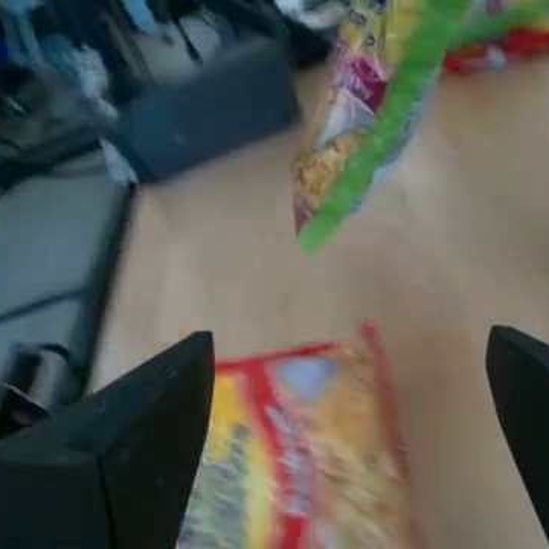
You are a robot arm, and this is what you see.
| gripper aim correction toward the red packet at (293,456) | left: 0.01 m, then down: 0.09 m |
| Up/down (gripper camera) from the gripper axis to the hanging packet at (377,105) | up |
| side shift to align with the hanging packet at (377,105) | right: 0.02 m |
